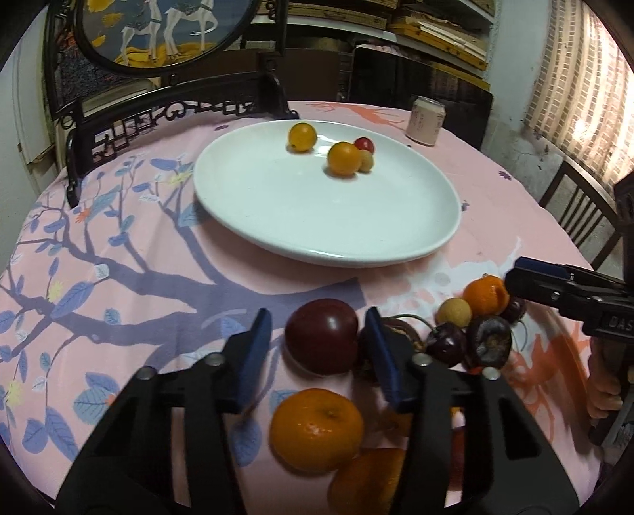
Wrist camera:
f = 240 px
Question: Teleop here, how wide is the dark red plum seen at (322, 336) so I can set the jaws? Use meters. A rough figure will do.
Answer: I'd say 0.03 meters.

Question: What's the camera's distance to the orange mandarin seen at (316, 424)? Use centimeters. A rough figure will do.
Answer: About 8 centimeters from the camera.

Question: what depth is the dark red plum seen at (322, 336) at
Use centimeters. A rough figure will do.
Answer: Approximately 10 centimeters.

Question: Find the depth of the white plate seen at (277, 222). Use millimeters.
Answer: That's 190 millimeters.

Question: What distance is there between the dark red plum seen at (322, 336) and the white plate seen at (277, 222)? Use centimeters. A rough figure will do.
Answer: Roughly 11 centimeters.

